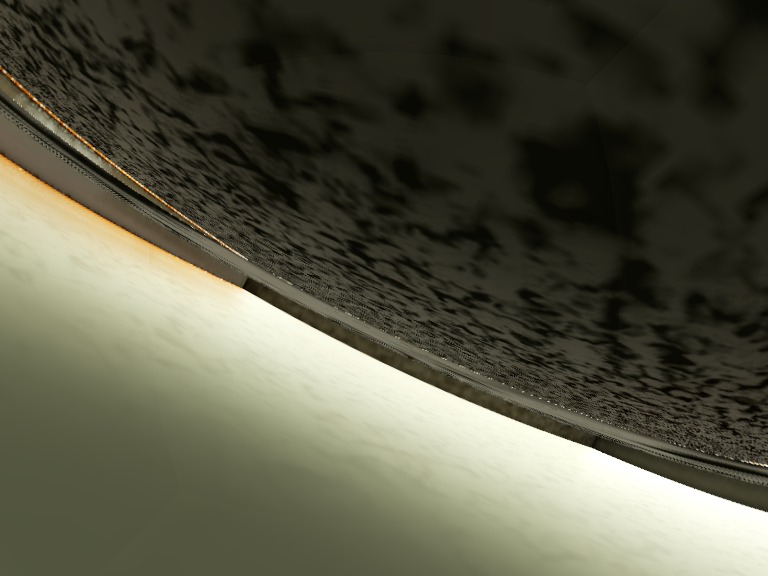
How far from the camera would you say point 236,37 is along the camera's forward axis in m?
0.07

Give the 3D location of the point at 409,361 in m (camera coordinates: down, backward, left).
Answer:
(0.334, -1.332, -0.116)

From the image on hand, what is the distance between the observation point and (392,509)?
0.11m

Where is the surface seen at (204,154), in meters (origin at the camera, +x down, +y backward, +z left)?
(-0.114, -0.207, 0.153)

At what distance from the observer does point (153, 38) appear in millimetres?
76

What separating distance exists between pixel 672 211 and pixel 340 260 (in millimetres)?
337

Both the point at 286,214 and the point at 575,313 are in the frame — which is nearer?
the point at 575,313

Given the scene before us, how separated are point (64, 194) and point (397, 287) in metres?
0.86

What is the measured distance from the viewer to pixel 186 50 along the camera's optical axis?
8.4 cm

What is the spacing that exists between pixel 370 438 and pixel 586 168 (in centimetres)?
21.6

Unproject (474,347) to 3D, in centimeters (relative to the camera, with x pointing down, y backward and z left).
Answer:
(11.4, -55.1, -17.4)

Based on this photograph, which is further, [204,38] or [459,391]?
[459,391]

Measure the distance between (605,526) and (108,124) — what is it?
26.24 inches

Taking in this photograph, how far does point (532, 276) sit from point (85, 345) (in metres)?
0.24

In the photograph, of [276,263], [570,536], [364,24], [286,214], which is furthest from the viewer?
[276,263]

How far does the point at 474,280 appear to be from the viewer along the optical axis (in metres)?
0.21

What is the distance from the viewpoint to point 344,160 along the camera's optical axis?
137 millimetres

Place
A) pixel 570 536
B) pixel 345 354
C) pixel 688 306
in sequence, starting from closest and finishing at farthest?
pixel 688 306, pixel 570 536, pixel 345 354

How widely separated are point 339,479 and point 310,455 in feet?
0.07

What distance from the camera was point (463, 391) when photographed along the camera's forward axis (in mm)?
1285

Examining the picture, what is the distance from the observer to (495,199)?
0.11 m

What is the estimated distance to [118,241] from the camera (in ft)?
1.35

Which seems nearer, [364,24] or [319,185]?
[364,24]
